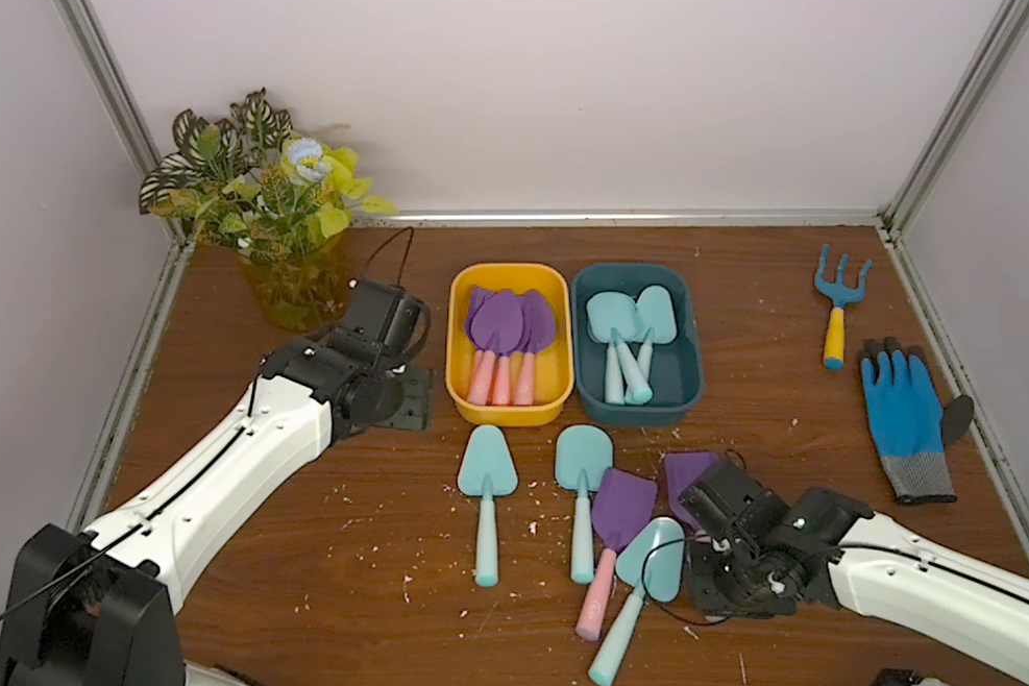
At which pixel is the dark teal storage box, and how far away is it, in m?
(679, 376), 1.027 m
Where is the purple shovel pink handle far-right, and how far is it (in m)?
(535, 316), 1.090 m
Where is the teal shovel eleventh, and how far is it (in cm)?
(655, 304), 108.9 cm
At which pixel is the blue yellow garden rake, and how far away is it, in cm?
(839, 293), 112.7 cm
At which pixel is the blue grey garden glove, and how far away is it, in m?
(914, 426), 0.979 m
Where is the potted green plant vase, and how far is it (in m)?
(287, 204), 0.990 m
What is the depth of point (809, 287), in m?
1.143
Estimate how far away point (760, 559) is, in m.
0.626
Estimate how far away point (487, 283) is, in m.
1.078
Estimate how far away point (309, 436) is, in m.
0.562
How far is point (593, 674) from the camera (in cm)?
78.3
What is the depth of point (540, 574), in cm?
87.1
